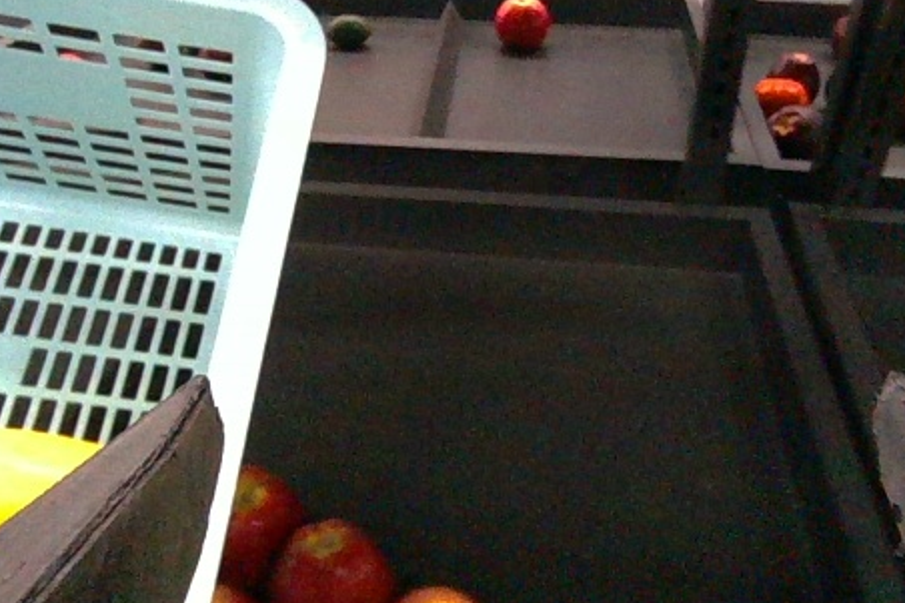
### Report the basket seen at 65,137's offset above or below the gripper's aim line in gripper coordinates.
10.7 centimeters down

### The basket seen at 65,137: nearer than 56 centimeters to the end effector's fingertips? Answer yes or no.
yes

